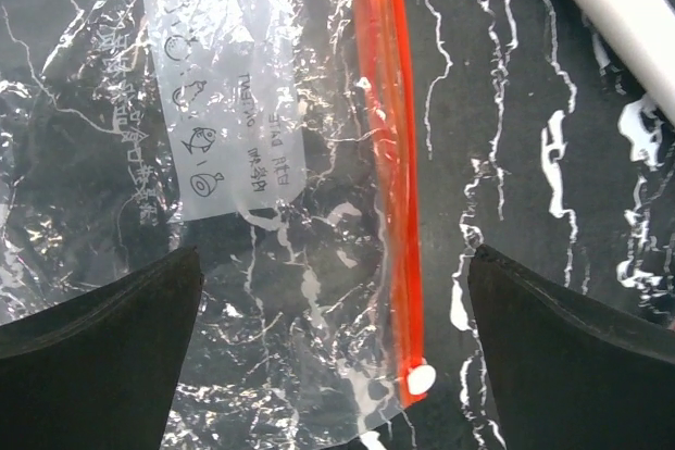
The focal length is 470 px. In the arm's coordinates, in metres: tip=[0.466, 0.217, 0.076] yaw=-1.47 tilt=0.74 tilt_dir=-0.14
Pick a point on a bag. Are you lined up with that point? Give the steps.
Bag: pixel (145, 82)
Where the gripper would land if lowered straight down: (306, 220)
Gap right in the image ≈ -0.061 m
Gap up in the image ≈ 0.056 m
Image right, in the arm's axes = (cos(yaw), sin(yaw)) = (cos(-1.47), sin(-1.47)) = (0.101, -0.995)
Image up, in the arm's axes = (-sin(yaw), cos(yaw)) = (0.995, 0.101)
Move = gap right × image right + gap up × image up = -0.061 × (0.101, -0.995) + 0.056 × (0.995, 0.101) = (0.050, 0.066) m
Target = tip + move = (0.466, 0.217) + (0.050, 0.066) = (0.516, 0.283) m
Length of the move = √(0.050² + 0.066²) = 0.083 m
Lined up (within 0.02 m)? 0.083 ≥ 0.02, so no
